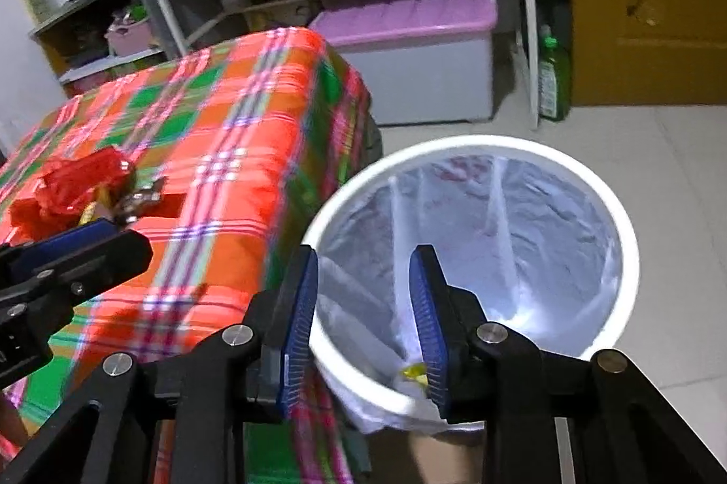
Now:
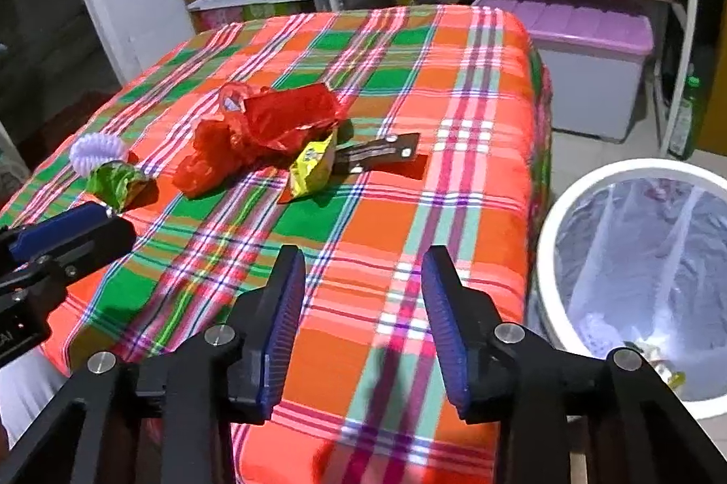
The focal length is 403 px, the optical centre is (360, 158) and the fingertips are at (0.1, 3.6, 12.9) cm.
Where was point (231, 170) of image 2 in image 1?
[47, 238]
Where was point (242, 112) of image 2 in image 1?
[46, 187]
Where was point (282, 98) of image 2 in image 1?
[75, 168]
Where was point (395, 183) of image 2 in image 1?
[155, 225]
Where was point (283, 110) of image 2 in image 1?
[77, 179]
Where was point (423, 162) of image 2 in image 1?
[181, 200]
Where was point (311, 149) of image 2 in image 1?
[88, 209]
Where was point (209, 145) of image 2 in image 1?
[23, 222]
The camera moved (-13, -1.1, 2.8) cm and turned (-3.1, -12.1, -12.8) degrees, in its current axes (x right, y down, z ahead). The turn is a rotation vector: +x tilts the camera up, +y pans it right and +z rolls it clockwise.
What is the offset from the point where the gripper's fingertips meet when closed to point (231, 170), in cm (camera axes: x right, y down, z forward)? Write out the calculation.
In image 1: (47, 238)
Lens distortion: too large to triangulate
Estimated depth ≈ 32.0 cm
Right of the camera ≈ -10.7 cm
Down from the camera ≈ 1.0 cm
From the fingertips = (right, down, depth) - fingertips = (-10.7, 1.0, 32.0) - (0.1, 3.6, 12.9) = (-10.8, -2.6, 19.1) cm
Would closing now pinch that exact spot? no
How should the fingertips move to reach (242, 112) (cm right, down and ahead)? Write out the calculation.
In image 1: (46, 187)
Lens distortion: too large to triangulate
Estimated depth ≈ 31.2 cm
Right of the camera ≈ -9.4 cm
Down from the camera ≈ -3.7 cm
From the fingertips = (right, down, depth) - fingertips = (-9.4, -3.7, 31.2) - (0.1, 3.6, 12.9) = (-9.5, -7.3, 18.3) cm
Would closing now pinch that exact spot? no
